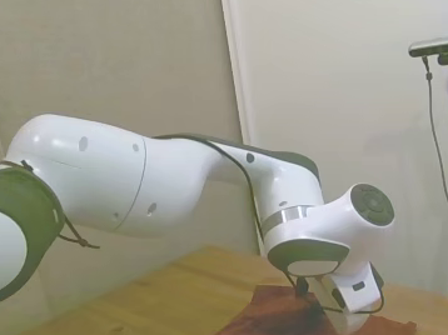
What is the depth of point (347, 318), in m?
0.75
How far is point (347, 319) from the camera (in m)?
0.75
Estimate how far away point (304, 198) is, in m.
0.67
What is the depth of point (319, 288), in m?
0.81
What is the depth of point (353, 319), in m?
0.75
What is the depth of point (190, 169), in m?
0.52
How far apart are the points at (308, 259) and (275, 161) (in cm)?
14.6
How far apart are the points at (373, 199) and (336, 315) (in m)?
0.23
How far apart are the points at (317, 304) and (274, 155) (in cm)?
30.1
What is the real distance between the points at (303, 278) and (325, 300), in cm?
15.0
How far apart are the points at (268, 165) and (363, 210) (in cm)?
14.5
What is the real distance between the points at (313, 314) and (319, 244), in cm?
28.2
